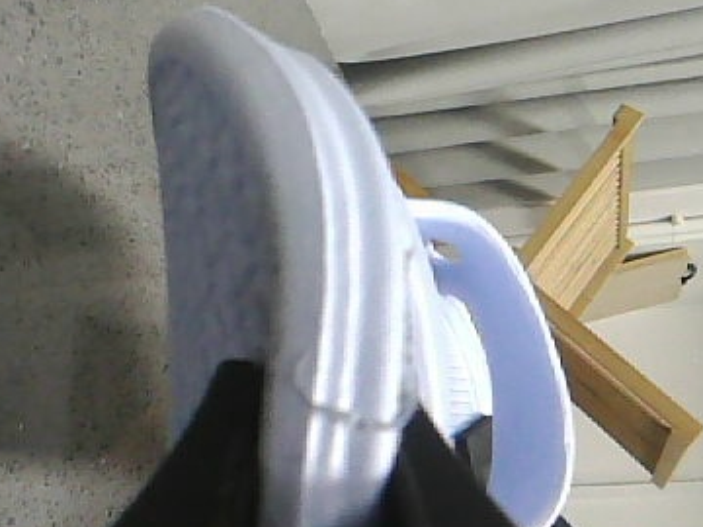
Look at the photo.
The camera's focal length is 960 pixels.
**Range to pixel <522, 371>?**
26.1 cm

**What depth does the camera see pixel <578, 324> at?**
89.7 cm

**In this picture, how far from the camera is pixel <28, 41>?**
35.1 cm

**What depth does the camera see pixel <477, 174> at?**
123.1 cm

